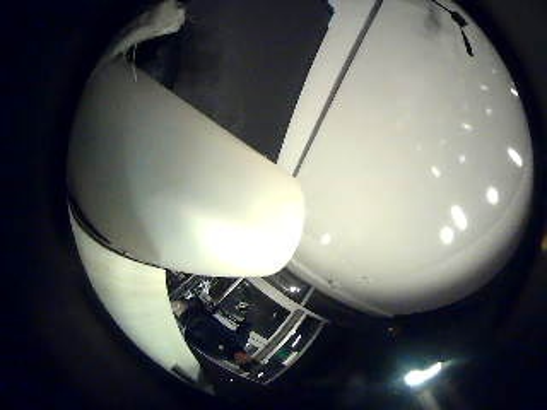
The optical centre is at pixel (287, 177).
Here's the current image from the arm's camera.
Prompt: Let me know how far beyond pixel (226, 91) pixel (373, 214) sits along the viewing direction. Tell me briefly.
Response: About 406 millimetres.

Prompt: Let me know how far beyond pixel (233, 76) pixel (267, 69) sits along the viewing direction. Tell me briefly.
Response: About 68 millimetres.

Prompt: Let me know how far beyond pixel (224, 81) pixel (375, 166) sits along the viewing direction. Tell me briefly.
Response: About 309 millimetres.

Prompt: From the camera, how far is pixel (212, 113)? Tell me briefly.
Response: Somewhere near 290 millimetres.

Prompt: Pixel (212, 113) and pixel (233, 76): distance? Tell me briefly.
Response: Around 116 millimetres, point to point.

